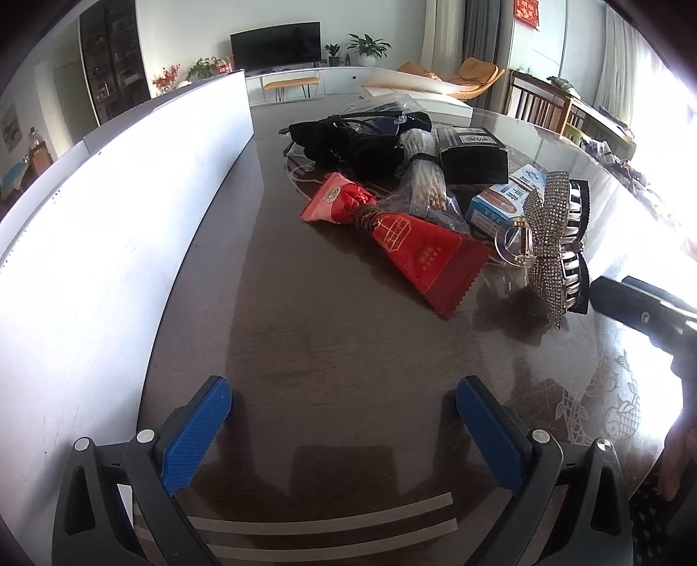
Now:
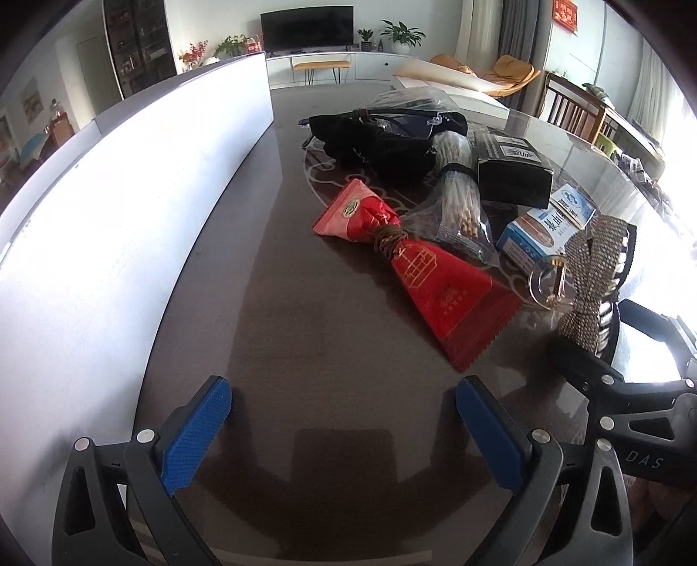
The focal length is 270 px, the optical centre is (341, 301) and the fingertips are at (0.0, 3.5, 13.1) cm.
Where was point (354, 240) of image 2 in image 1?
[338, 221]
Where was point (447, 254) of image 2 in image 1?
[419, 220]
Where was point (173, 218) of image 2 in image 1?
[174, 215]
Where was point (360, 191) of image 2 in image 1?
[339, 180]
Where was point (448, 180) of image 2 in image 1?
[415, 167]
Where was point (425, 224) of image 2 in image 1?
[398, 206]
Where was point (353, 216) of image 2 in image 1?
[335, 200]
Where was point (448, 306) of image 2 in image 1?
[426, 262]
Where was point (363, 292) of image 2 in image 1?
[350, 268]
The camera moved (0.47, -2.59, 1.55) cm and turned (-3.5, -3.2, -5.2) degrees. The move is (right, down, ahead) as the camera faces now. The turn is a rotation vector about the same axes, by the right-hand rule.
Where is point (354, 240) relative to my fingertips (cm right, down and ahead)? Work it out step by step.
Same point in image 1: (338, 221)
Lens distortion: small
With the camera's turn undone = (338, 221) rotated by (3.5, 3.2, 5.2) degrees = (361, 203)
Shift in y = 203 - 240 = -37 px
Pixels from centre = 203 - 301 = -98 px
Depth = (focal length * move down - pixels from centre * move ahead) / shift = (270 * (-2.59) - (-98) * 1.55) / (-37) = (-699.3 - (-151.9)) / (-37) = -547.4 / (-37) = 14.8 cm
Right of the camera = (x - centre x) * depth / focal length = (354 - 341) * 14.8 / 270 = 0.7 cm
Down from the camera = (y - centre y) * depth / focal length = (240 - 301) * 14.8 / 270 = -3.3 cm
From the fingertips = (right, down, depth) - fingertips = (0.7, -3.3, 14.8) - (0.0, 3.5, 13.1) = (0.7, -6.8, 1.7) cm
Would the fingertips close on that exact spot? no
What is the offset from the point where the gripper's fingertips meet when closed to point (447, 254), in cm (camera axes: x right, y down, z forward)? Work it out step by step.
Same point in image 1: (419, 220)
Lens distortion: small
With the camera's turn undone = (419, 220) rotated by (3.5, 3.2, 5.2) degrees = (445, 208)
Shift in y = 208 - 254 = -46 px
Pixels from centre = 208 - 301 = -93 px
Depth = (focal length * move down - pixels from centre * move ahead) / shift = (270 * (-2.59) - (-93) * 1.55) / (-46) = (-699.3 - (-144.15)) / (-46) = -555.15 / (-46) = 12.1 cm
Right of the camera ~ 5.1 cm
Down from the camera ~ -2.3 cm
From the fingertips = (right, down, depth) - fingertips = (5.1, -2.3, 12.1) - (0.0, 3.5, 13.1) = (5.1, -5.8, -1.0) cm
Would the fingertips close on that exact spot? no
